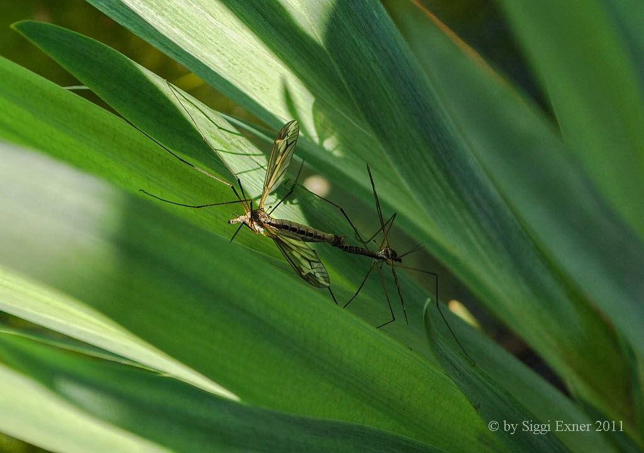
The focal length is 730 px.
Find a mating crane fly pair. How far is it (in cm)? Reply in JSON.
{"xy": [300, 232], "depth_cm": 12.5}
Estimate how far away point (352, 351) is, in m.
0.098
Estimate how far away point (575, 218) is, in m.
0.105
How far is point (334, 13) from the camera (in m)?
0.107
